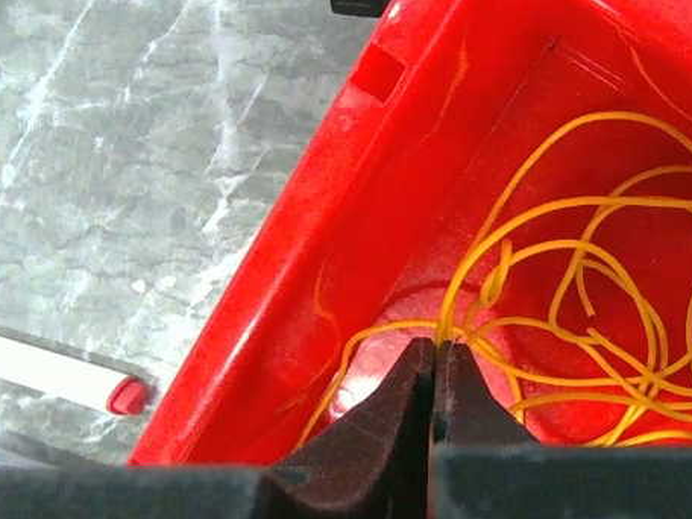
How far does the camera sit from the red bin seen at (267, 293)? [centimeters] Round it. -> It's roughly 12cm from the lens.
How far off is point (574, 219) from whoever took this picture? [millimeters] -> 166mm or so.
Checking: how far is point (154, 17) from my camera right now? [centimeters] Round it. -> Somewhere near 21cm.
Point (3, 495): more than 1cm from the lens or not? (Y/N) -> Y
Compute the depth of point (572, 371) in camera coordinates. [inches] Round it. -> It's 7in away.
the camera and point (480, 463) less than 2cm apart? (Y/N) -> N
